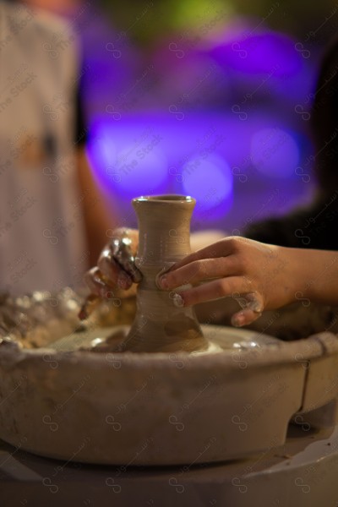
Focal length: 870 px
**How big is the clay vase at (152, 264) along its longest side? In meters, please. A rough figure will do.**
0.18 meters

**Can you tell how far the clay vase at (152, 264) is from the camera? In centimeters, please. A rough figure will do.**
103 centimeters

